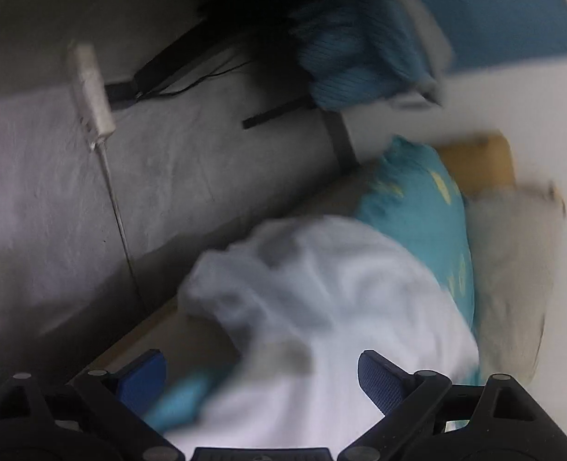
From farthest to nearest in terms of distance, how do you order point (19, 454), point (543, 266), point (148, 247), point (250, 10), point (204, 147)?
point (543, 266) > point (204, 147) > point (148, 247) > point (250, 10) > point (19, 454)

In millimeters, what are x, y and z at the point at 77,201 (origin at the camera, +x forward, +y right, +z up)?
(440, -301, 50)

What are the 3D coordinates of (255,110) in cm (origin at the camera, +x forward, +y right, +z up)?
(81.3, -6.6, 29.8)

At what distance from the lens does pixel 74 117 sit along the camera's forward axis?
0.444m

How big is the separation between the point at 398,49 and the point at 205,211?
47.5cm

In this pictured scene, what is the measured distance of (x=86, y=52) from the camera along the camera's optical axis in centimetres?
42.3

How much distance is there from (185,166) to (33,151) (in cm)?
28.8

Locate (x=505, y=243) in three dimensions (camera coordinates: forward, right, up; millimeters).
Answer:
(769, 586, -16)

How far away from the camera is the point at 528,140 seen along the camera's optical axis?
804mm

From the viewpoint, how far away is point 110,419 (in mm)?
64

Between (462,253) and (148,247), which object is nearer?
(148,247)

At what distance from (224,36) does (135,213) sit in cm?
31.2

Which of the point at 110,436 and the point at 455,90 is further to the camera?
the point at 455,90

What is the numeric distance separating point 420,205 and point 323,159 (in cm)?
61.3

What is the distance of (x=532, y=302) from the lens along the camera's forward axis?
778mm

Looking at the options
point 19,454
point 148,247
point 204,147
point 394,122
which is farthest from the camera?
point 394,122

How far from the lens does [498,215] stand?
772 millimetres

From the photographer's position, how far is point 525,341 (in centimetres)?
81.3

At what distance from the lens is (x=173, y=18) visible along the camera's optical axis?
0.629 m

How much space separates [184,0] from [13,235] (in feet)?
2.128

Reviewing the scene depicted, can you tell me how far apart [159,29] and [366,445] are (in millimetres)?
766

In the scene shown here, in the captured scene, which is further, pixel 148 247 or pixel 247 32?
pixel 148 247

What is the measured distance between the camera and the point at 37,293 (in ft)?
1.228
